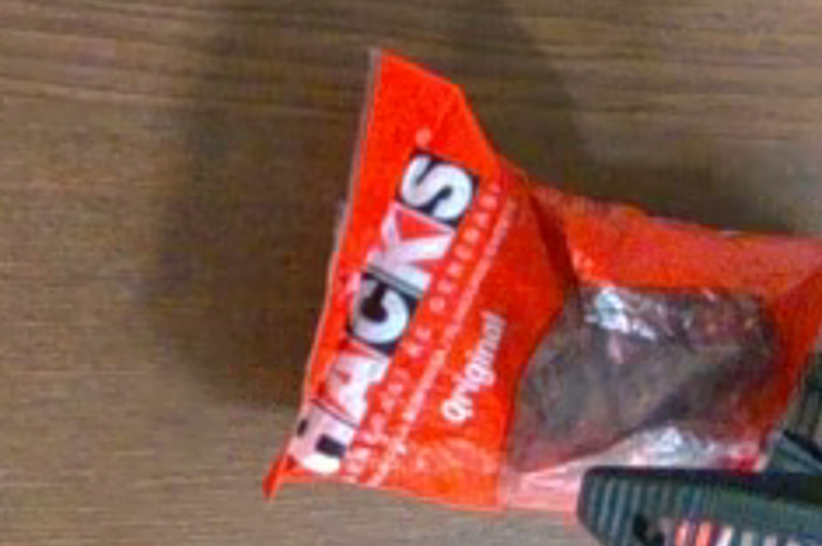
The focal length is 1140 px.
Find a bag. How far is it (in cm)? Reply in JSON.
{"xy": [561, 337], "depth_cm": 30.3}
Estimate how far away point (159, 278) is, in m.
0.32
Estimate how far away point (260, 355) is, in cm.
32.5
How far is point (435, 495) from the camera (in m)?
0.30
